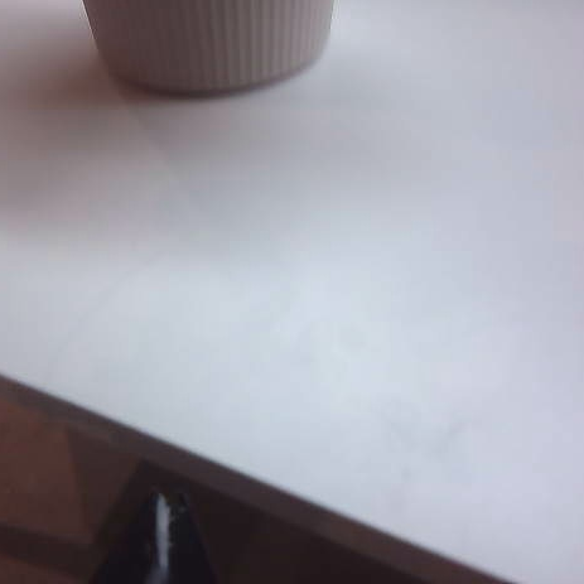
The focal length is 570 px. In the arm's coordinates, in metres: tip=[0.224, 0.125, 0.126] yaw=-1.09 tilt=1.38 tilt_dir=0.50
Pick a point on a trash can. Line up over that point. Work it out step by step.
Trash can: pixel (207, 35)
Where the gripper would land: below the picture
Gap right in the picture ~ -0.009 m
Gap up in the picture ~ 0.350 m
Picture right, in the arm's axes = (cos(yaw), sin(yaw)) = (cos(-1.09), sin(-1.09)) = (0.462, -0.887)
Picture up, in the arm's axes = (-sin(yaw), cos(yaw)) = (0.887, 0.462)
Move = gap right * picture right + gap up * picture up = -0.009 * (0.462, -0.887) + 0.350 * (0.887, 0.462) = (0.306, 0.170) m
Target = tip + move = (0.224, 0.125) + (0.306, 0.170) = (0.530, 0.295) m
Distance to move = sqrt(0.306**2 + 0.170**2) = 0.350 m
Lined up already (within 0.02 m)? 0.350 >= 0.02, so no
